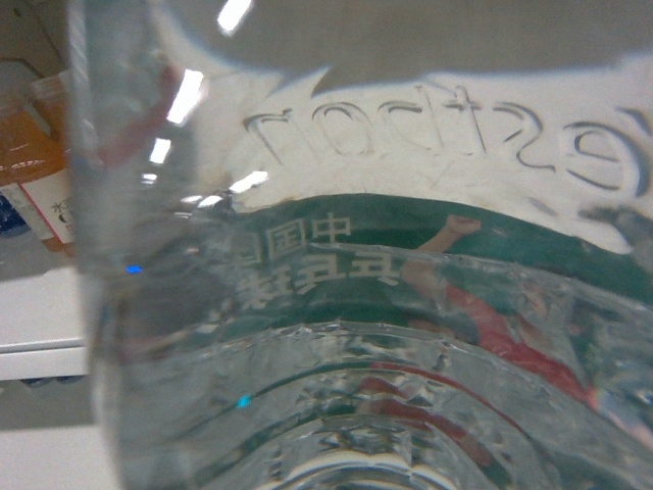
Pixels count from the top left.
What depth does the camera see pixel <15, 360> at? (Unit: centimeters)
38.1 cm.

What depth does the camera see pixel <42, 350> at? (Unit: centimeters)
37.5 cm.

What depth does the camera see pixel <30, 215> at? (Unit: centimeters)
49.8 cm.

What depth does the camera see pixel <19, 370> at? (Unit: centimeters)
38.2 cm.

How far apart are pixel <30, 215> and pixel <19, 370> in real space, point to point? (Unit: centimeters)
21.0 cm.

